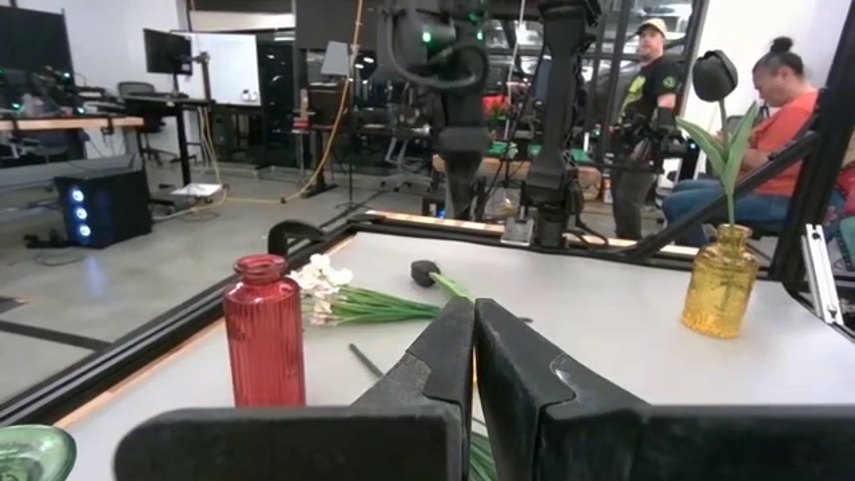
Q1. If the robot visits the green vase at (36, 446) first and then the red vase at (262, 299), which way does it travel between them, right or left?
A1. right

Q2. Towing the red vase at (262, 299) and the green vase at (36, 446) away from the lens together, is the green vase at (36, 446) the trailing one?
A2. yes

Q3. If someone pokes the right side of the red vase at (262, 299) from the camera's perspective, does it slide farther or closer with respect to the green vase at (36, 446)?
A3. closer

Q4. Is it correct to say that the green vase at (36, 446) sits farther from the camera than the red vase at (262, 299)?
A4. no

